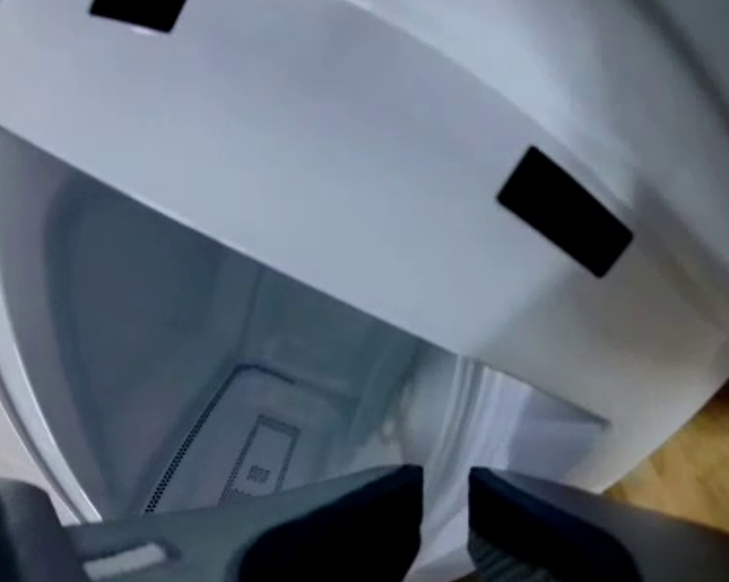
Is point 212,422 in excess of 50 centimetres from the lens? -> no
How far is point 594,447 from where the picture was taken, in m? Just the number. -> 0.060
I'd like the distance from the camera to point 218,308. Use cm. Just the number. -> 34.7
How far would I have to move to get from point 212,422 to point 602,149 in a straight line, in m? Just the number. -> 0.399
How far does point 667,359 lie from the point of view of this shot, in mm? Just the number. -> 45
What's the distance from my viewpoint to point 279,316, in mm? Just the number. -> 392
